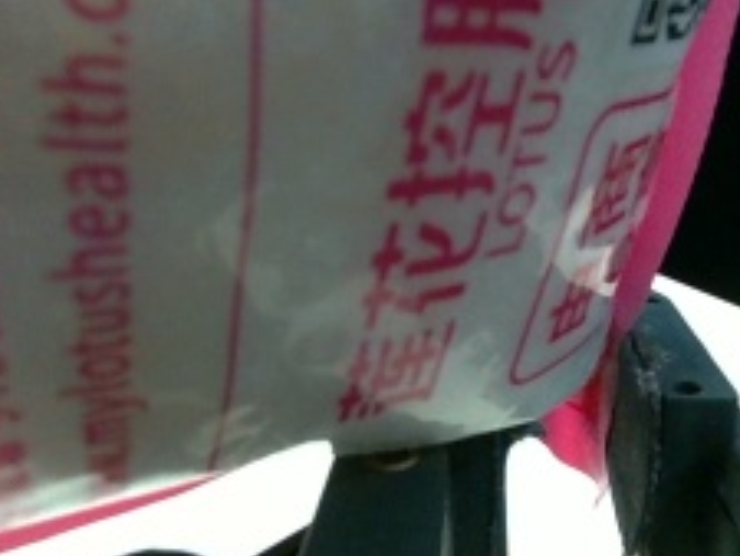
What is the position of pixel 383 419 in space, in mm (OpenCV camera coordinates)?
(1, 14, 70)

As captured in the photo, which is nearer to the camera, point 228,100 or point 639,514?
point 228,100

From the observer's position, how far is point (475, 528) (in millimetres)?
79

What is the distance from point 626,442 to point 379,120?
2.01 inches

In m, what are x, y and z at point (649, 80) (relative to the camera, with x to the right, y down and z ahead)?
(0.024, -0.017, 0.059)

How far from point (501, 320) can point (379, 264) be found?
0.015 meters

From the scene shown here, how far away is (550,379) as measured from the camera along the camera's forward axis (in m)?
0.076

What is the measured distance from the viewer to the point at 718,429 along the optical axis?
0.231 ft

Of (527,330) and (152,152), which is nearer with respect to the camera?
(152,152)

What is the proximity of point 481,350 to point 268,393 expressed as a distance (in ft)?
0.066

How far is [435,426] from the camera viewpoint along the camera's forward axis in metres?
0.072

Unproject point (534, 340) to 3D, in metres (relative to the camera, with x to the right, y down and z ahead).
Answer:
(0.017, 0.006, 0.071)

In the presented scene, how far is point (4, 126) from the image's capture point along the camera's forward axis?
0.046 m

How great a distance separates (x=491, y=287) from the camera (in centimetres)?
6.4

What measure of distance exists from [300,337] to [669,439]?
0.132ft

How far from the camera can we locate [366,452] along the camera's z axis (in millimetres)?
73

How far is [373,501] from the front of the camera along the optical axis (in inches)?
2.59

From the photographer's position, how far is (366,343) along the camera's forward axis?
0.208 ft
